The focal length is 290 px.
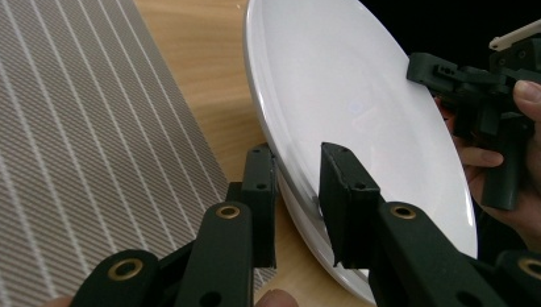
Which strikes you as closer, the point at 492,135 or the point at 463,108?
the point at 492,135

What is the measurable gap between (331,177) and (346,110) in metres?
0.12

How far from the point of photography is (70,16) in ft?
0.57

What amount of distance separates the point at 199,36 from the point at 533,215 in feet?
1.06

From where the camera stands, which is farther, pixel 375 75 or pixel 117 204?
pixel 375 75

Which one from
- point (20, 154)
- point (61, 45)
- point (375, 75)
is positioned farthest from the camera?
point (375, 75)

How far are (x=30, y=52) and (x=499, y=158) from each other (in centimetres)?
33.7

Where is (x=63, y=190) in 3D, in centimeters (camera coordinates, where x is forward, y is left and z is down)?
(13.1, 9.5, 1.7)

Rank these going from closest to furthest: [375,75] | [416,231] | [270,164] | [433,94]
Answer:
[416,231] → [270,164] → [375,75] → [433,94]

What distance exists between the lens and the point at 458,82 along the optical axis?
0.23m

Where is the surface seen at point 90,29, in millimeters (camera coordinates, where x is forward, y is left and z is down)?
(177, 112, -77)

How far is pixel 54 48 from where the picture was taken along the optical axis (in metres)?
0.16

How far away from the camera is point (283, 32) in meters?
0.17

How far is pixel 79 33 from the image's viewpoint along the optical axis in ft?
0.56

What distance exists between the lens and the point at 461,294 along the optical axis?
48 millimetres

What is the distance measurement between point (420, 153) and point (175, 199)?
181 mm

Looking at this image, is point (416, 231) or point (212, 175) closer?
point (416, 231)

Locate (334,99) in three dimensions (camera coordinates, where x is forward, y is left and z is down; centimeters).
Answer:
(19.1, -4.3, -3.6)

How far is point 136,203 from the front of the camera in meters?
0.15

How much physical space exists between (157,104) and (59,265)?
102 millimetres

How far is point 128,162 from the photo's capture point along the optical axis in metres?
0.15

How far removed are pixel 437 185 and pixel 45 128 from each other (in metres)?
0.25

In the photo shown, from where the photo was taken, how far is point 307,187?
102 millimetres
